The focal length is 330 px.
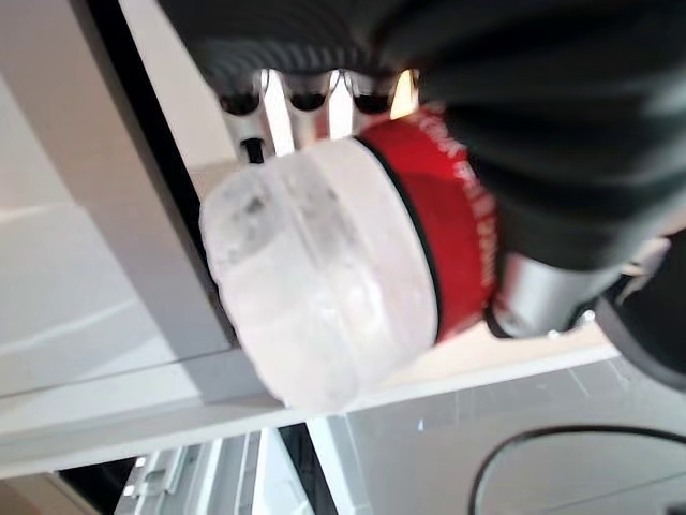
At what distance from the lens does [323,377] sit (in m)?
0.075

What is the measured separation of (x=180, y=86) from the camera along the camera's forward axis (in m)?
0.152

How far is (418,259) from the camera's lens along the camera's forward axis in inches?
2.90

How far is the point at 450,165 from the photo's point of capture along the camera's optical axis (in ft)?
0.247

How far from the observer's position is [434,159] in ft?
0.248

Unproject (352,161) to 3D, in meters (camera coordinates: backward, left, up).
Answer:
(-0.074, 0.000, 0.025)

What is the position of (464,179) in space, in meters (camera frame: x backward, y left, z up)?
(-0.075, -0.026, 0.022)

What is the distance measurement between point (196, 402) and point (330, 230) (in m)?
0.287

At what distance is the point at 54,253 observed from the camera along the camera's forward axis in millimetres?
207

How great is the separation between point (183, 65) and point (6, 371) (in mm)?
268

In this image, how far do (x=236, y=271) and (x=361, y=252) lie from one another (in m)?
0.027

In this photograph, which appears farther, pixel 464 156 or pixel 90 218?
pixel 90 218

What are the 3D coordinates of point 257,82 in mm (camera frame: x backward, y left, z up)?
(-103, 28, 59)

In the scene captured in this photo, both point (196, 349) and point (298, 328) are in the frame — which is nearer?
point (298, 328)

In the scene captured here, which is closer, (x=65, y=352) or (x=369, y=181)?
(x=369, y=181)

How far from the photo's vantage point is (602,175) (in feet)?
0.160

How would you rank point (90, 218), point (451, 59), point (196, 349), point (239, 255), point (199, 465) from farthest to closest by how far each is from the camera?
point (199, 465) → point (196, 349) → point (90, 218) → point (239, 255) → point (451, 59)

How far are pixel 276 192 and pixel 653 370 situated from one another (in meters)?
0.154

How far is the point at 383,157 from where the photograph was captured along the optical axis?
0.075 metres

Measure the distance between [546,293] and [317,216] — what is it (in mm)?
52

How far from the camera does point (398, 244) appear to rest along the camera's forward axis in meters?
0.072

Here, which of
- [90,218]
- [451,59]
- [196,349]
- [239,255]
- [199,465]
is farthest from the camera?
[199,465]

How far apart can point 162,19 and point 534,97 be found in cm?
15.9
